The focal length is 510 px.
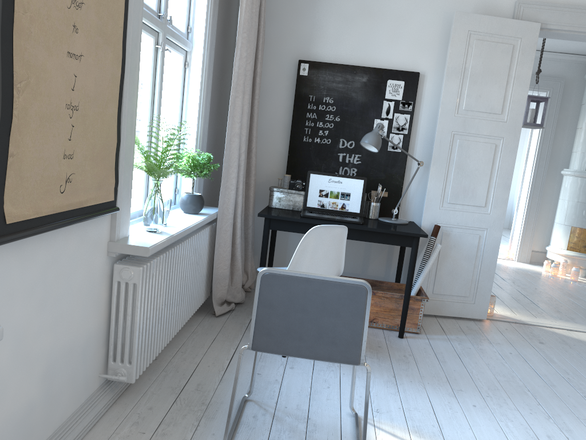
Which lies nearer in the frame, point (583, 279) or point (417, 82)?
point (417, 82)

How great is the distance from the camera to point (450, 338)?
3675mm

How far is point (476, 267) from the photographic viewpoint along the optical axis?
13.4 ft

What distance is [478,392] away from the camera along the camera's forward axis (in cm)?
286

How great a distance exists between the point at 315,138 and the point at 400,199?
84cm

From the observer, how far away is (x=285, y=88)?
4091 millimetres

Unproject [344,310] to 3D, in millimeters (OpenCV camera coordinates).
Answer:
(190, 299, 1878)

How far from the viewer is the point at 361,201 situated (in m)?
3.79

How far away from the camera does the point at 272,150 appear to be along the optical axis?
13.7 feet

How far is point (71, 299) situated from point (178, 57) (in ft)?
5.97

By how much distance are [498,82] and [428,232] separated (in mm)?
1246

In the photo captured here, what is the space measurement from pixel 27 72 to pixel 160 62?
1401mm

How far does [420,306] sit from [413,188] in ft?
3.31

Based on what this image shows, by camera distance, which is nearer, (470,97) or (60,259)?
(60,259)

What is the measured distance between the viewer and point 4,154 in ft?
4.50

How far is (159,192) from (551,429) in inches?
89.5

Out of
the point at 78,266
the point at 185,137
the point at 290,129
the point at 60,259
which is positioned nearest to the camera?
the point at 60,259

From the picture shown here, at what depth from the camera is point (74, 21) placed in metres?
1.62

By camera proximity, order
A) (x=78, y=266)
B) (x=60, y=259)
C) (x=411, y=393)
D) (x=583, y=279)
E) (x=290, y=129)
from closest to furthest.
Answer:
(x=60, y=259), (x=78, y=266), (x=411, y=393), (x=290, y=129), (x=583, y=279)

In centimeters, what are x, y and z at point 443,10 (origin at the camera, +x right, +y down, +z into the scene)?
(116, -168, 390)

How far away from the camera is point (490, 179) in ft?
13.0

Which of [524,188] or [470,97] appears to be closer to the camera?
[470,97]

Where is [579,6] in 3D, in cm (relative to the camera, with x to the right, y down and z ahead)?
(213, -166, 378)
